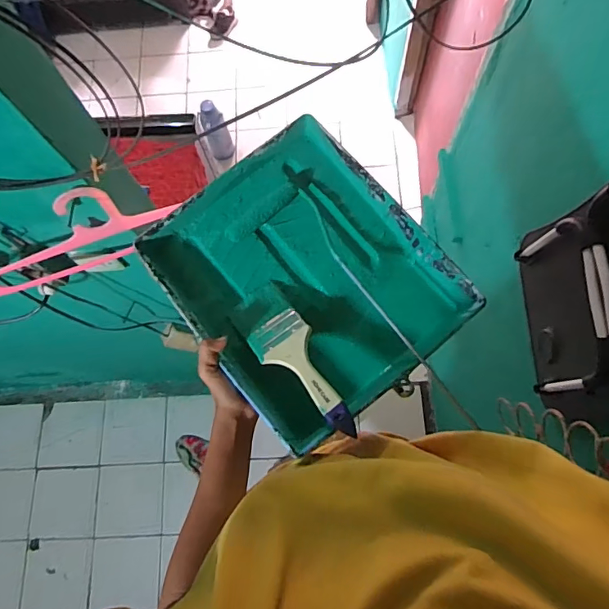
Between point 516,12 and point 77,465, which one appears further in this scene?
point 77,465

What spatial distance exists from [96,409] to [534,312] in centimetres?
207.4

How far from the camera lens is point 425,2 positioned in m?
2.010

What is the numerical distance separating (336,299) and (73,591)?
2161 millimetres

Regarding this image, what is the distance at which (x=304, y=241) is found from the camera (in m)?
0.610

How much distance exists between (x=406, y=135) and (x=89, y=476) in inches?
95.39

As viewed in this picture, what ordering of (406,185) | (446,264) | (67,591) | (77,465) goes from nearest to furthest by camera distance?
(446,264) < (67,591) < (77,465) < (406,185)

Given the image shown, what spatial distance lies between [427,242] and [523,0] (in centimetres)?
84.7

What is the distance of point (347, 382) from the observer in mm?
576

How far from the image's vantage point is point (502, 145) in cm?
124.9

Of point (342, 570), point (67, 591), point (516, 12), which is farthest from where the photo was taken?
point (67, 591)

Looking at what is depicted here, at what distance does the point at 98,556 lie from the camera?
6.830 feet

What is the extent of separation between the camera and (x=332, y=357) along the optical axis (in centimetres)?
58.4

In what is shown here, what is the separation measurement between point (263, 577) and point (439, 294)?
415 millimetres

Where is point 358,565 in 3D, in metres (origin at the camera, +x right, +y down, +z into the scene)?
(0.032, 0.153, 0.272)

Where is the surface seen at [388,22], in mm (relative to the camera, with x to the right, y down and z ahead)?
(408, -1370, 2259)

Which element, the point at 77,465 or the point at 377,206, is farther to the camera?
the point at 77,465

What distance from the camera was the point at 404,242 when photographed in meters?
0.599

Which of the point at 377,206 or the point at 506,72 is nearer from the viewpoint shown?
the point at 377,206

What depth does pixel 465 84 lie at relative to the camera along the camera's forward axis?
1809 millimetres

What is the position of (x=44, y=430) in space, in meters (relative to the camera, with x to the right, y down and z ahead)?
(-1.306, 0.631, 2.335)

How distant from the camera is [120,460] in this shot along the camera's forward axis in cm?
223.4

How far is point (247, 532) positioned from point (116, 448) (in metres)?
2.203
